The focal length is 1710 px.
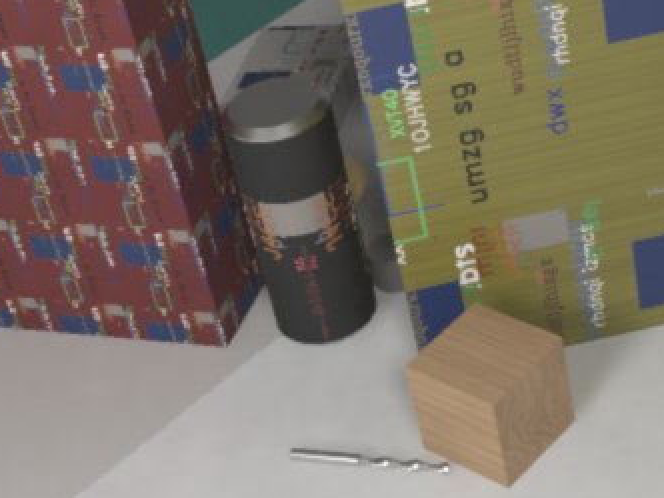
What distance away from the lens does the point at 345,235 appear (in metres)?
0.838

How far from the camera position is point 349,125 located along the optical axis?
103.6 cm

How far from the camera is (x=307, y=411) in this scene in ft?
2.746

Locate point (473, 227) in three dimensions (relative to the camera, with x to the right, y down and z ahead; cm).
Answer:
(6.5, -1.0, 78.8)

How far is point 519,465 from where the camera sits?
2.520 ft

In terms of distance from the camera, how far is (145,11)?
2.575ft

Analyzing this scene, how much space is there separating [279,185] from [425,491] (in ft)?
0.520

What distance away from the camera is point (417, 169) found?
30.17 inches

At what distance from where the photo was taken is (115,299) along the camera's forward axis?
0.892 meters

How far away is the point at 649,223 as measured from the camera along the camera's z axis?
0.797 metres

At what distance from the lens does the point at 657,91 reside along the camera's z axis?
2.476 feet

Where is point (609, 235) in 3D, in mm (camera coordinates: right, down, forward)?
(130, -6, 798)

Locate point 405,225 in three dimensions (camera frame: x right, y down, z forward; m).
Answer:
(0.034, -0.011, 0.783)
